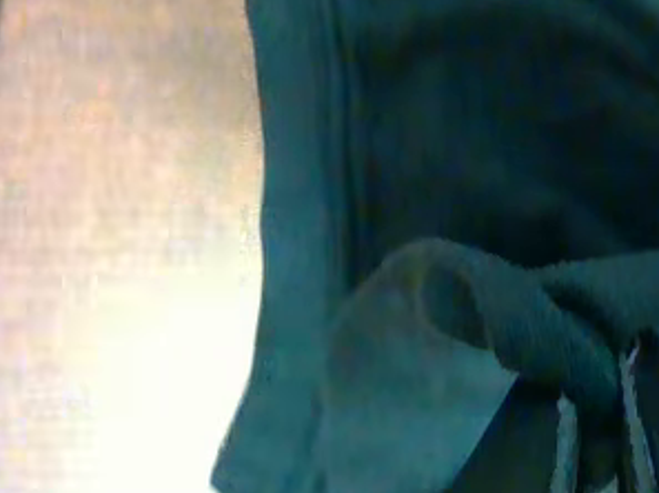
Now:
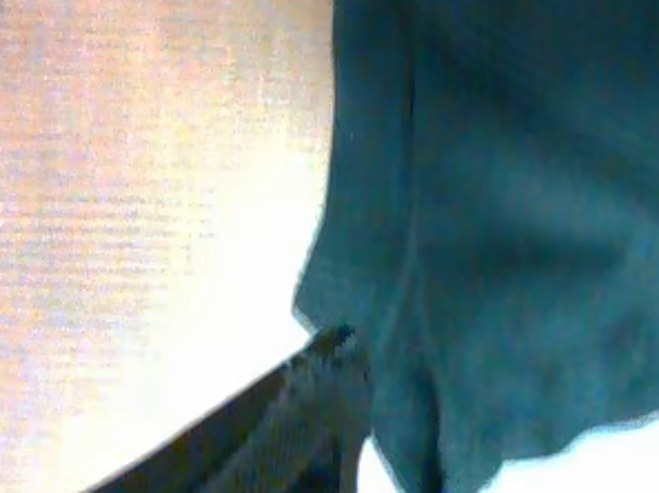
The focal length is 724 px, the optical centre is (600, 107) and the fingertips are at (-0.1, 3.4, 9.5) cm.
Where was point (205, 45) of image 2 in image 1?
[138, 223]
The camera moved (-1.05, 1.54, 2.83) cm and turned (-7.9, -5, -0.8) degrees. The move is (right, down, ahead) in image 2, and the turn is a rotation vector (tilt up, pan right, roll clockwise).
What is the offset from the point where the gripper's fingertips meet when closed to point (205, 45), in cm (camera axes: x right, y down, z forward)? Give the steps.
Same point in image 1: (138, 223)
Lens distortion: small
With the camera's turn undone = (138, 223) rotated by (7.9, 5, 0.8) degrees = (226, 113)
Parallax in y = 113 − 45 = 68 px
Pixels from centre = 113 − 107 = 6 px
Depth = (focal length × move down − pixels from centre × move ahead) ÷ parallax = (724 × 1.54 − 6 × 2.83) ÷ 68 = (1114.96 − 16.98) ÷ 68 = 1097.98 ÷ 68 = 16.1 cm
Right of the camera = (x − centre x) × depth ÷ focal length = (205 − 600) × 16.1 ÷ 724 = -8.8 cm
Down from the camera = (y − centre y) × depth ÷ focal length = (45 − 107) × 16.1 ÷ 724 = -1.4 cm
From the fingertips = (right, down, depth) − fingertips = (-8.8, -1.4, 16.1) − (-0.1, 3.4, 9.5) = (-8.7, -4.8, 6.6) cm
Would the fingertips close on that exact spot? no
